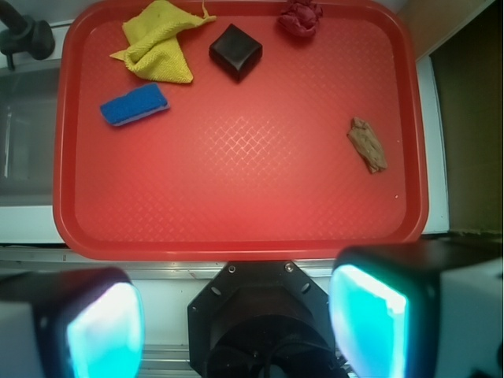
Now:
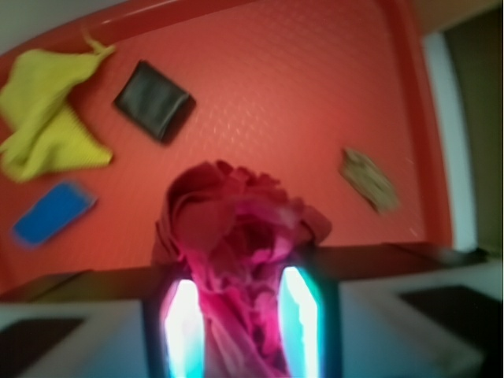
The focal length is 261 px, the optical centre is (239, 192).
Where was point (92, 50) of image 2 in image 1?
[202, 14]
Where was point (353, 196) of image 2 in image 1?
[354, 154]
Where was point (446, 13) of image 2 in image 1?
[432, 42]
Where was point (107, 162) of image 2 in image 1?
[189, 81]
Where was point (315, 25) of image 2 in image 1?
[346, 39]
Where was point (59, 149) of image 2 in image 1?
[163, 59]
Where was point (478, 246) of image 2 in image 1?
[450, 228]
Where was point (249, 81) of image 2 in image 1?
[296, 60]
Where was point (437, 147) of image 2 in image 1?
[419, 132]
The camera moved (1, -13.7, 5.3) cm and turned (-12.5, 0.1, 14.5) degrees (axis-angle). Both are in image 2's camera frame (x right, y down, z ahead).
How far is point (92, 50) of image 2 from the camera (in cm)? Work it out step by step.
In image 1: (202, 14)
Lens distortion: too large to triangulate
Depth by eye ≈ 18.7 cm
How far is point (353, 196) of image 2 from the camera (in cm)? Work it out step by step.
In image 1: (354, 154)
Lens distortion: small
Without the rotation = (354, 154) rotated by (12.5, -0.1, -14.5) degrees = (340, 63)
Parallax in y = 63 - 196 = -133 px
Pixels from centre = 63 - 192 = -129 px
Depth = (focal length * move down - pixels from centre * move ahead) / parallax = (261 * (-13.7) - (-129) * 5.3) / (-133) = (-3575.7 - (-683.7)) / (-133) = -2892 / (-133) = 21.7 cm
